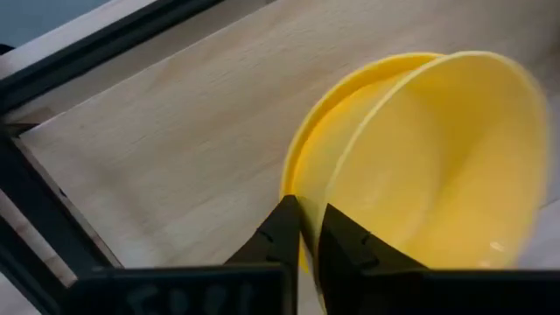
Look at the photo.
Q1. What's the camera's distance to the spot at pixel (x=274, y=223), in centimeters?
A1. Somewhere near 8.0 cm.

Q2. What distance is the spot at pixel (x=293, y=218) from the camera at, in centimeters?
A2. 8.5 cm.

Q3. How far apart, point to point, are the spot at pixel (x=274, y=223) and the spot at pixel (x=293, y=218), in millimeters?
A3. About 7 mm.

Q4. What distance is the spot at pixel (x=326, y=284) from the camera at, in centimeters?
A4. Roughly 8.1 cm from the viewpoint.

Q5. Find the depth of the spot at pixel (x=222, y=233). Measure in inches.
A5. Roughly 7.6 in.

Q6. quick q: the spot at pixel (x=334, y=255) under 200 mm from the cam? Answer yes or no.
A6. yes

